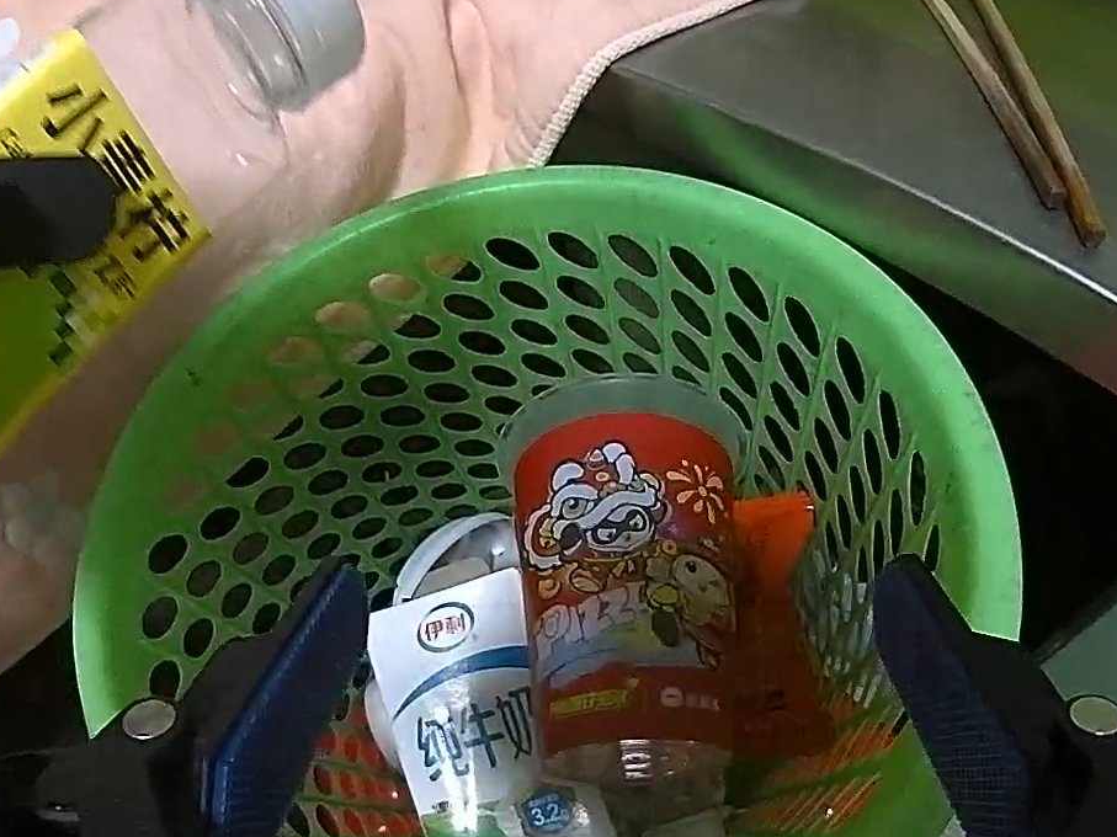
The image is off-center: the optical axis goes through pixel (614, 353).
Where in 3D space is the red cartoon-print cup, relative to the camera? Use the camera axes x right, y down, z forward and give the answer in cm.
Answer:
(0.2, 3.3, 23.4)
What is the camera-relative position of the white milk pouch, in cm, with the axes x right, y down, z forward?
Answer:
(-5.7, 10.2, 24.4)
